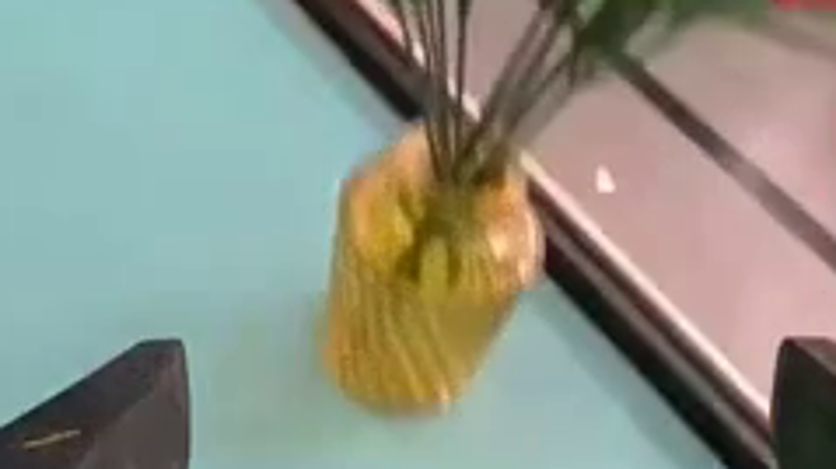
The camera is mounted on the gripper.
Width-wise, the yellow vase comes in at 6.8 cm.
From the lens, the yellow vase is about 37.6 cm away.
